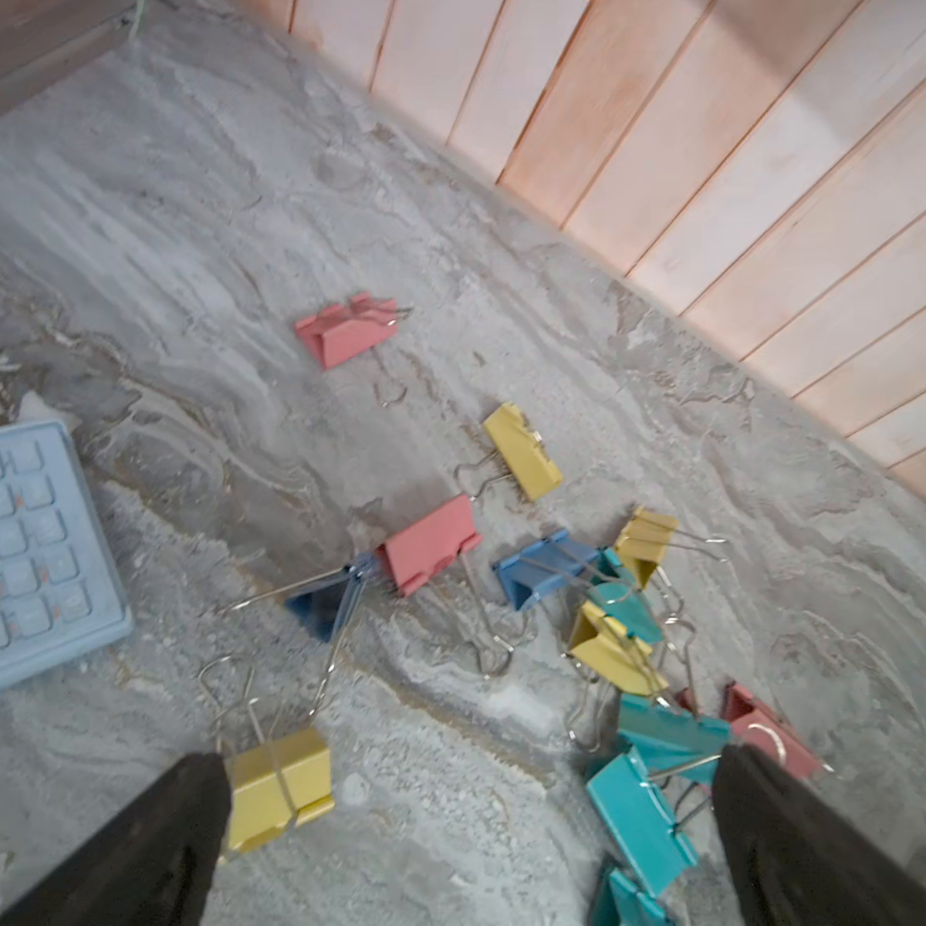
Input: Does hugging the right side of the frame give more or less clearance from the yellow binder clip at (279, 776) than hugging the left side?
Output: more
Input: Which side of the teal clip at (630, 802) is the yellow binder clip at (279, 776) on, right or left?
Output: left
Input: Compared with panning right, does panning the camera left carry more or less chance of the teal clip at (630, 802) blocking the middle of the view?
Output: less
